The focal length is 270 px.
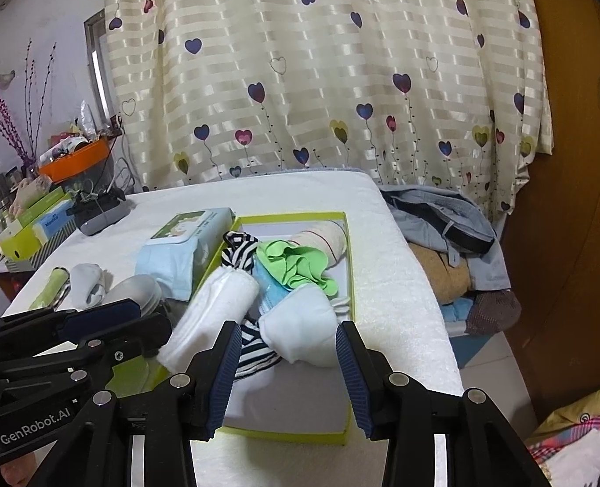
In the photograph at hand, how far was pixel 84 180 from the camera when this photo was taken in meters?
0.71

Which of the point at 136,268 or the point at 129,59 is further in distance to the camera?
the point at 129,59

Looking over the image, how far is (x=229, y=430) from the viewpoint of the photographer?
0.496 ft

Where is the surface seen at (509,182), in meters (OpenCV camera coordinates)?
(0.683, -0.210, 0.669)

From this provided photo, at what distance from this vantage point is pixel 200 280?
276 mm

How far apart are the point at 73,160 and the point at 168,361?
873 millimetres

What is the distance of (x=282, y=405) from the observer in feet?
0.59

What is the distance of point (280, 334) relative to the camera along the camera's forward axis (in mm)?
190

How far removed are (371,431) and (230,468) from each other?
149mm

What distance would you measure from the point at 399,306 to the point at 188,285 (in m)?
0.22

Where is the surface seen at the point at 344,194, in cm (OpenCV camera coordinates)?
(8.2, -8.9, 48.3)

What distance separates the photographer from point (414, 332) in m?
0.23

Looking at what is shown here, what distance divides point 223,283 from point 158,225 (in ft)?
1.13

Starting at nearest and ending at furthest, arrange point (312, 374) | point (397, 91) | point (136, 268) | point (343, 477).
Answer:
point (343, 477) → point (312, 374) → point (136, 268) → point (397, 91)

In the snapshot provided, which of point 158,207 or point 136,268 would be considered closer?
point 136,268

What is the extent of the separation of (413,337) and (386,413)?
17.7 cm

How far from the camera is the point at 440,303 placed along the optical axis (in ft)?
1.92

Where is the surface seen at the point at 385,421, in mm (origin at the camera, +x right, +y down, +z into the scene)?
(25, 51, 63)

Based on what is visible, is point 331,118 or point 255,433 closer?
point 255,433

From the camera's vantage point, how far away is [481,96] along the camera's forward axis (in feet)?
1.99

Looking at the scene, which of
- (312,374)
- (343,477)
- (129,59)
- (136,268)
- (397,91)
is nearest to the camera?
(343,477)

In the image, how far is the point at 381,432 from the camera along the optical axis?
0.06m

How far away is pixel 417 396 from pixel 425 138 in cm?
84.6
